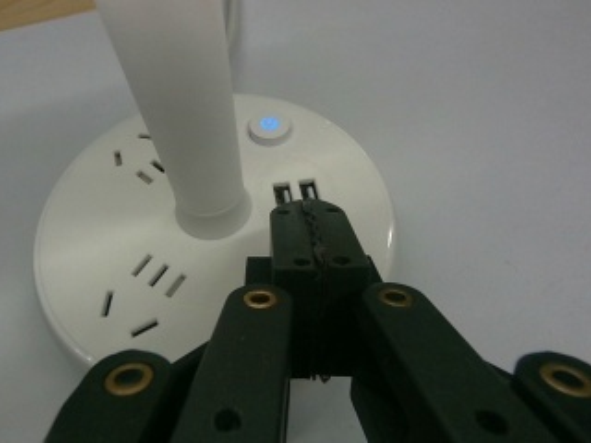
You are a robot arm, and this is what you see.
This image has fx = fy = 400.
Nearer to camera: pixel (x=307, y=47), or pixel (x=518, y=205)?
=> Pixel (x=518, y=205), it seems.
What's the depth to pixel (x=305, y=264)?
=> Roughly 8.1 cm from the viewpoint.
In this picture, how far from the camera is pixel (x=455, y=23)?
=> Approximately 24.1 cm.
